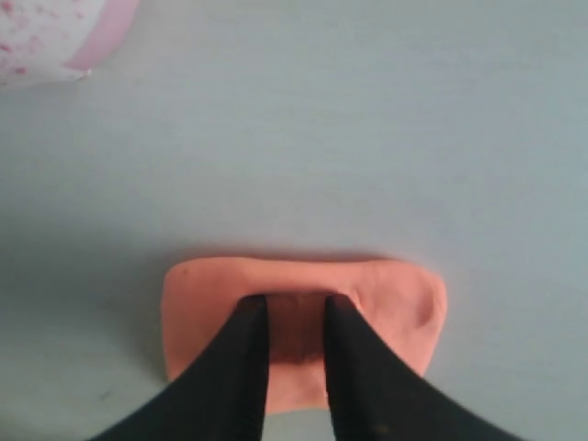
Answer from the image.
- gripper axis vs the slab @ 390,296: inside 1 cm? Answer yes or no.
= No.
